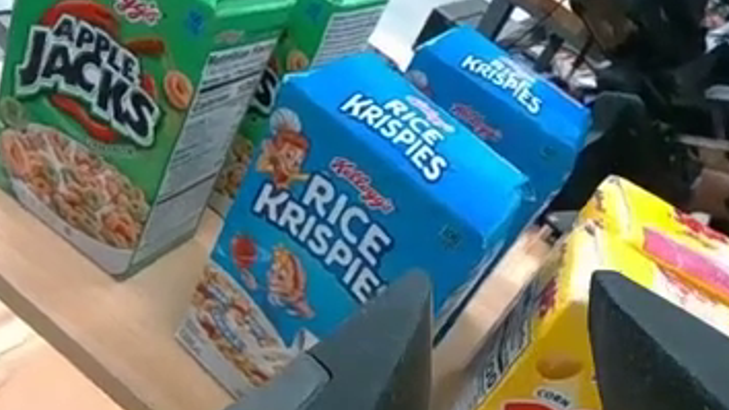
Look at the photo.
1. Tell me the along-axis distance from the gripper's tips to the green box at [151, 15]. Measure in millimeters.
116 millimeters
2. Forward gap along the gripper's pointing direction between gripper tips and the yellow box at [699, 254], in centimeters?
10.2 centimeters
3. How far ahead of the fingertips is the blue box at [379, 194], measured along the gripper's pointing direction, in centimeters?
8.0 centimeters
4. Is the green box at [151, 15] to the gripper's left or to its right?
left
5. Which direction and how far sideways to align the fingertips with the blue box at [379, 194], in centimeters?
left by 3.3 centimeters
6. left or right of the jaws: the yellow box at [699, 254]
right
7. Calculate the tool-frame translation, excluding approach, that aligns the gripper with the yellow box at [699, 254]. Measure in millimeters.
right by 68 millimeters / down by 40 millimeters
